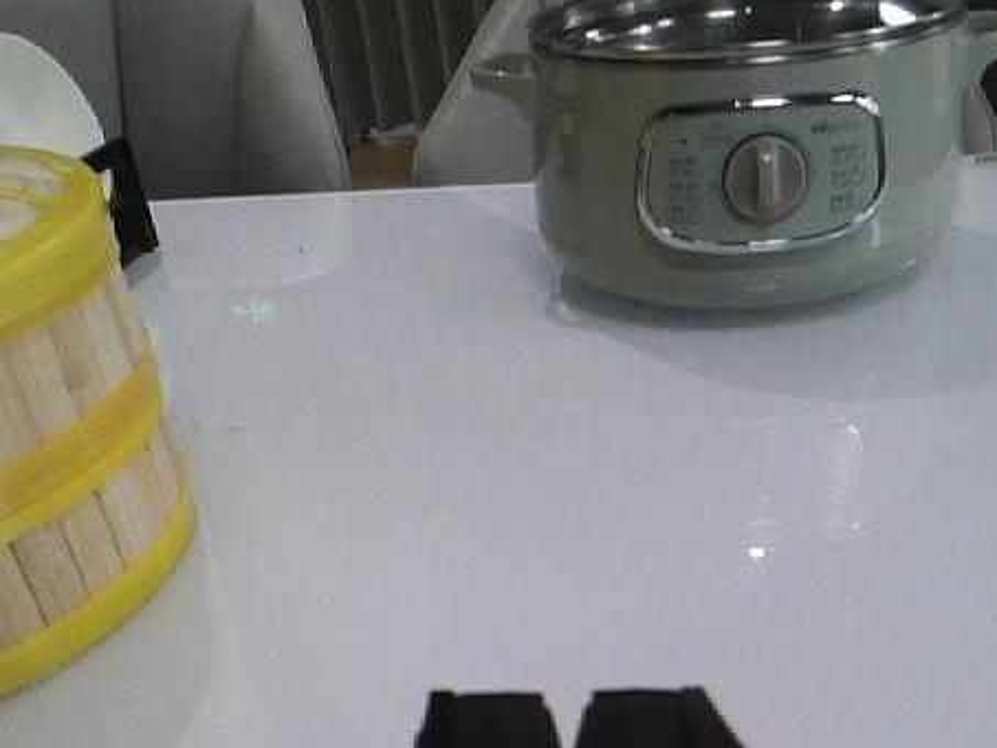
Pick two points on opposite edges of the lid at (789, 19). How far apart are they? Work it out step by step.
True size ≈ 22.9 cm
Edge pixels: (533, 19), (960, 19)
Size in the image = 960 - 533 = 427 px
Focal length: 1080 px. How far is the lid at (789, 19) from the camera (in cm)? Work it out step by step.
Distance = focal length * true size / size in the image = 1080 * 22.9 / 427 = 57.9 cm
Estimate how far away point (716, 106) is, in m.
0.521
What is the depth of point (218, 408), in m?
0.564
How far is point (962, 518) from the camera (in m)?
0.424
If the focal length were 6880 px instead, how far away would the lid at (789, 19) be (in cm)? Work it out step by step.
Distance = focal length * true size / size in the image = 6880 * 22.9 / 427 = 369.0 cm
